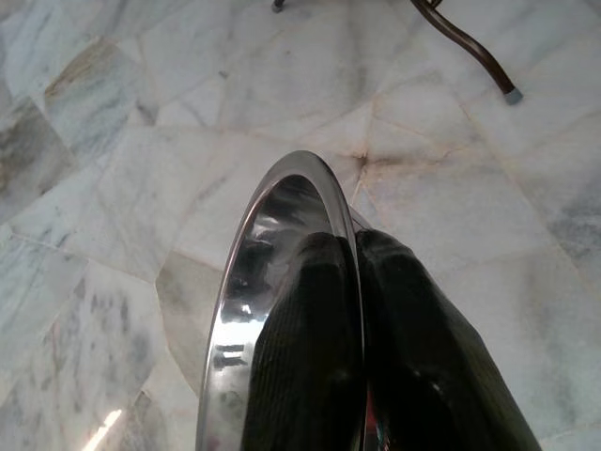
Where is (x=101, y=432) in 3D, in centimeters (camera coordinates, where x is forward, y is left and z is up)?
(81.1, 43.6, -44.4)

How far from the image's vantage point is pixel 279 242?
0.197 m

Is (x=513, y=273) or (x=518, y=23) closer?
(x=513, y=273)

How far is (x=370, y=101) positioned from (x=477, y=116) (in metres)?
0.222

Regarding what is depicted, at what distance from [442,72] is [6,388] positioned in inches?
49.63

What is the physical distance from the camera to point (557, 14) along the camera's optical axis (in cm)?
79.3

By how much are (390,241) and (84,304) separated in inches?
40.21

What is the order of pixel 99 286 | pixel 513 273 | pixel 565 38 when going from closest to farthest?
pixel 513 273 < pixel 565 38 < pixel 99 286

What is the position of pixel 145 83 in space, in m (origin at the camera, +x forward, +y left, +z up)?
(1.074, 0.456, 0.410)

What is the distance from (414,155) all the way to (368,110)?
0.152 m

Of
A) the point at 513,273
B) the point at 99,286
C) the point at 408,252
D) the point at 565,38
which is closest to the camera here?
the point at 408,252

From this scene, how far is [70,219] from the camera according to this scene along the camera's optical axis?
1.014m

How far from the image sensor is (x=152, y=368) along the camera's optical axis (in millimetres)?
816

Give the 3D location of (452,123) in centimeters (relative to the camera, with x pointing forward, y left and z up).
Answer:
(75.6, -29.8, 20.5)

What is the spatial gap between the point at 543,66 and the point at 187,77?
2.775 feet

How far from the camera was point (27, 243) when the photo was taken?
1039 mm

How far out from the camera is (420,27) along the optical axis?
84.8cm

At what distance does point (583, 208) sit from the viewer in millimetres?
641

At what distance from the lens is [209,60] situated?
1.015 m

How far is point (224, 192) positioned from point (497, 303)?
1.981ft

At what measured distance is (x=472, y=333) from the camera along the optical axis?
0.066m

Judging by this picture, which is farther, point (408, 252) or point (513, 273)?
point (513, 273)
